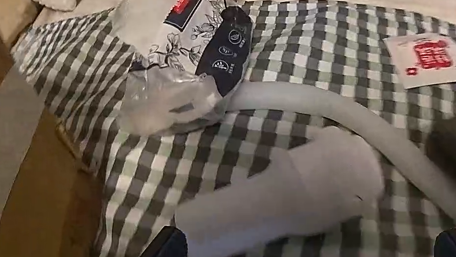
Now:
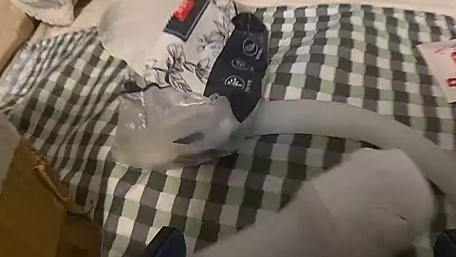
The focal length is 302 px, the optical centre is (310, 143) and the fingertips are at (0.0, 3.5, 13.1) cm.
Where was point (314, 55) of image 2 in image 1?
[290, 45]
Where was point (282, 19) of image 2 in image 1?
[267, 12]
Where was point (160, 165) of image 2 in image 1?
[156, 132]
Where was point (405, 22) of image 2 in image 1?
[375, 17]
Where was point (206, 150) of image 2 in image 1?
[195, 119]
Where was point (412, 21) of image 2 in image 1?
[382, 17]
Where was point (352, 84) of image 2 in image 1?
[321, 70]
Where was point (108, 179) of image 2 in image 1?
[111, 145]
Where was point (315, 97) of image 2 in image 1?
[288, 80]
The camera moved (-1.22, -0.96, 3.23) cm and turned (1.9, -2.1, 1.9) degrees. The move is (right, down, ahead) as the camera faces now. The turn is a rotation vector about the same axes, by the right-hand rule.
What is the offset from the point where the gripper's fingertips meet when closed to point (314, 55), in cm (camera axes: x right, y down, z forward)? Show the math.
In image 1: (290, 45)
Lens distortion: small
Without the rotation = (290, 45) rotated by (-1.9, 2.1, -1.9) degrees = (298, 57)
Parallax in x = 298 - 314 = -16 px
Pixels from centre = 298 - 310 = -12 px
Depth = (focal length · move right - pixels from centre · move ahead) / parallax = (302 · (-1.22) - (-12) · 3.23) / (-16) = (-368.44 - (-38.76)) / (-16) = -329.68 / (-16) = 20.6 cm
Right of the camera ≈ 0.3 cm
Down from the camera ≈ -6.2 cm
From the fingertips = (right, down, depth) - fingertips = (0.3, -6.2, 20.6) - (0.0, 3.5, 13.1) = (0.3, -9.7, 7.5) cm
Between the fingers? no
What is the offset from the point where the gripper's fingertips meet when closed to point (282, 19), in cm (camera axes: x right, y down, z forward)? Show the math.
In image 1: (267, 12)
Lens distortion: too large to triangulate
Depth ≈ 23.5 cm
Right of the camera ≈ -2.3 cm
Down from the camera ≈ -10.3 cm
From the fingertips = (right, down, depth) - fingertips = (-2.3, -10.3, 23.5) - (0.0, 3.5, 13.1) = (-2.3, -13.8, 10.4) cm
Between the fingers? no
